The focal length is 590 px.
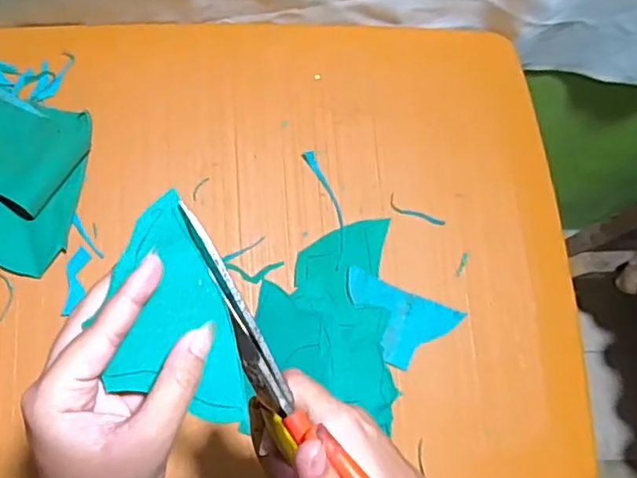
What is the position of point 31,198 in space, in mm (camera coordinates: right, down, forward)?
(-261, -37, 505)

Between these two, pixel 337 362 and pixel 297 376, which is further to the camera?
pixel 337 362

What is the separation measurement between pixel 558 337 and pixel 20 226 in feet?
1.663

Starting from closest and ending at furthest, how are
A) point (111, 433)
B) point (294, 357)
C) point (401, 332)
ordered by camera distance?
1. point (111, 433)
2. point (294, 357)
3. point (401, 332)

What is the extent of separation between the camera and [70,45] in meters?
0.581

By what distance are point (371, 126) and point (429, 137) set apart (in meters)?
0.058

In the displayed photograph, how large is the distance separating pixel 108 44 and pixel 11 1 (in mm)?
101

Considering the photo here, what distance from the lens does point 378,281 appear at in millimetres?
567

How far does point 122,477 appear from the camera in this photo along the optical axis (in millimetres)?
222

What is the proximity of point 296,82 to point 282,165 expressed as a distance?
0.308 feet

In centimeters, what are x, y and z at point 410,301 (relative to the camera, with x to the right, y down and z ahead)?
(8.0, 5.8, 56.8)

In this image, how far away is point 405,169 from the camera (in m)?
0.608

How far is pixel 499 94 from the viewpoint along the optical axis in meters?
0.647

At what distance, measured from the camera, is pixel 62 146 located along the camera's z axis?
524mm

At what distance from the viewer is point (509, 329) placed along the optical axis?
589 millimetres

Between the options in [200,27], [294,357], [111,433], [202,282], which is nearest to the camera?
[111,433]

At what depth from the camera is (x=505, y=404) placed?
564 millimetres

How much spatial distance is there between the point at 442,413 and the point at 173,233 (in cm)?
37.1

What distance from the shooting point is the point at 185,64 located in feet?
1.979

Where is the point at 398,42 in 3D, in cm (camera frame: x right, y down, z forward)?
(7.7, -20.1, 64.8)

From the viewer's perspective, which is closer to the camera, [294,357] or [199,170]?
[294,357]

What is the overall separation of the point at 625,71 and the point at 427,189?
30.7 centimetres

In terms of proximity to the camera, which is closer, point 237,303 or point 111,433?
point 111,433
